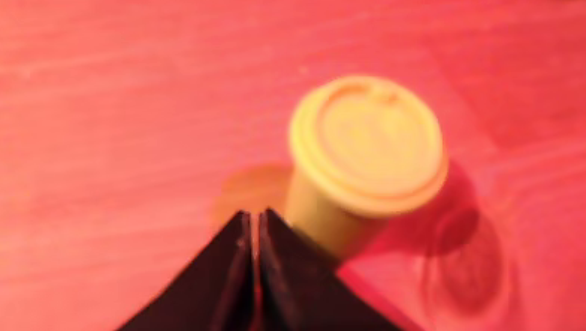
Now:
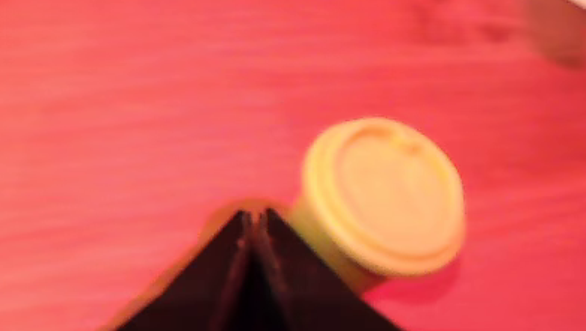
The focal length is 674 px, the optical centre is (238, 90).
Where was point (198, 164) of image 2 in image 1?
hidden
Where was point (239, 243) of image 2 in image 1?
on the gripper
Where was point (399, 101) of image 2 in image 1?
[542, 51]
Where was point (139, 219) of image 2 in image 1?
hidden
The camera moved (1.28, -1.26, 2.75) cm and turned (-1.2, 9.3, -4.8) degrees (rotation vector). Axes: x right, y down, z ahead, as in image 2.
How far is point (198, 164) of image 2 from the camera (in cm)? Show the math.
In image 1: hidden, so can't triangulate
Depth: about 14.9 cm
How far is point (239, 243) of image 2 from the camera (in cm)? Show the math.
In image 1: it moves with the camera, so can't triangulate
Depth: about 11.4 cm
